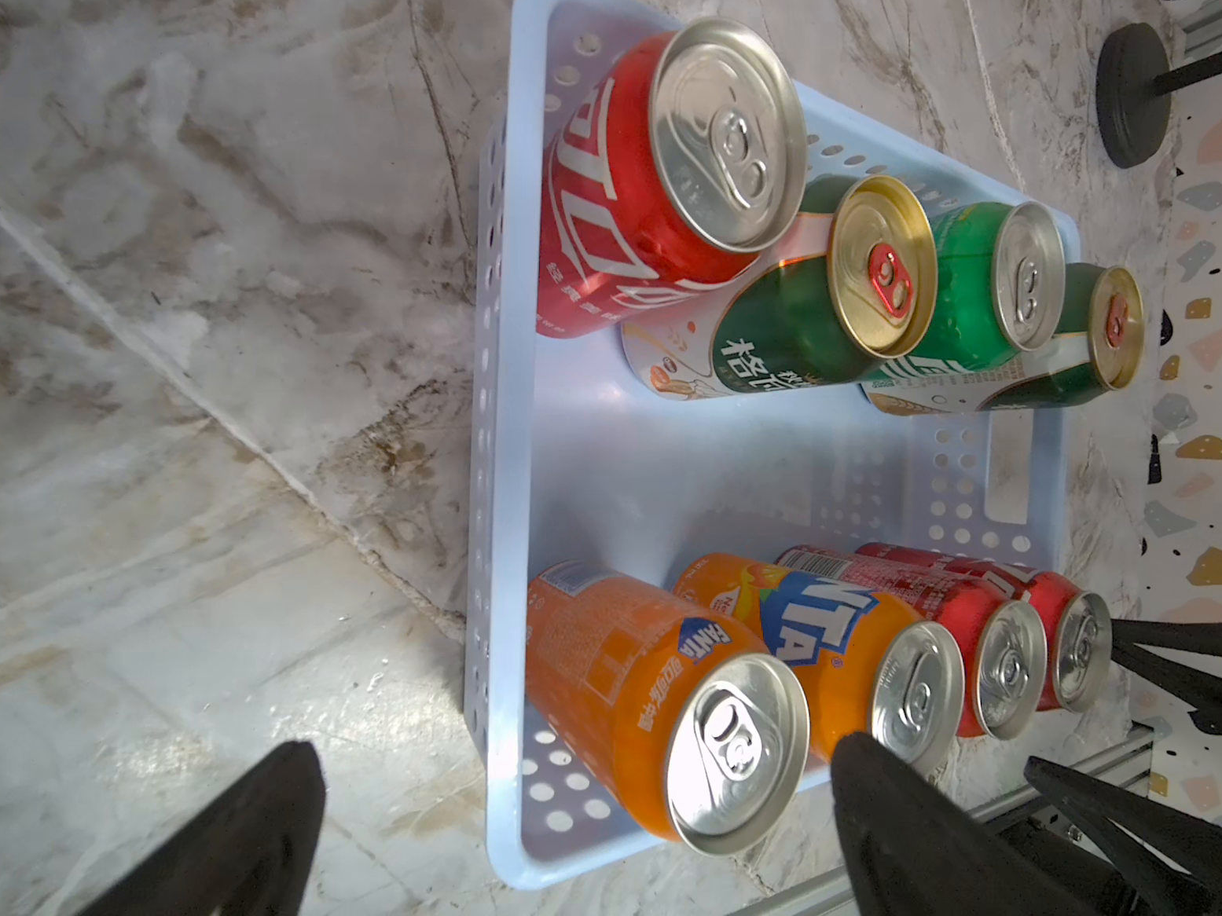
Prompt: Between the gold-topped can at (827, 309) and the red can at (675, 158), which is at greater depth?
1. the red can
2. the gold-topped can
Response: 2

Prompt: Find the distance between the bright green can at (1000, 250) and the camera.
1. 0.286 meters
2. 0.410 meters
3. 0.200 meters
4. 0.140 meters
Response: 3

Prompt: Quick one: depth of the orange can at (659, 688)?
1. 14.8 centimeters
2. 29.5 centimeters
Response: 1

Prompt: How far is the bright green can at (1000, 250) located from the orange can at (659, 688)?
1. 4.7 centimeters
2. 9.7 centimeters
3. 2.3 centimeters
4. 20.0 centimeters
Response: 4

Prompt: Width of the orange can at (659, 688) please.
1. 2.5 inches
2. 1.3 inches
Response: 1

